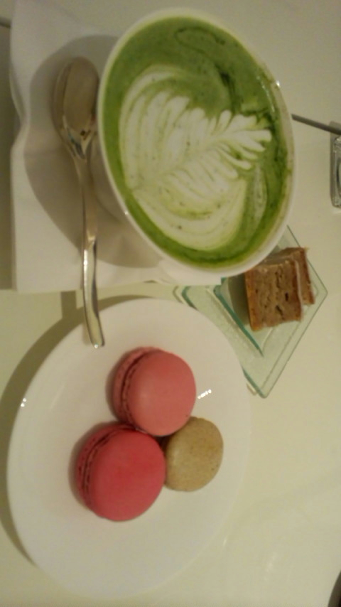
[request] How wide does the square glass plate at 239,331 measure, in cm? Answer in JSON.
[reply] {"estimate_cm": 6.6}
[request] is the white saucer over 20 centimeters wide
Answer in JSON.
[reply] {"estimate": false}
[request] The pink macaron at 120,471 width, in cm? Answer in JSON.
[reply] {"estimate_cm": 4.4}
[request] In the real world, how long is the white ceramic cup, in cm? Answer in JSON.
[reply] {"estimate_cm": 11.6}
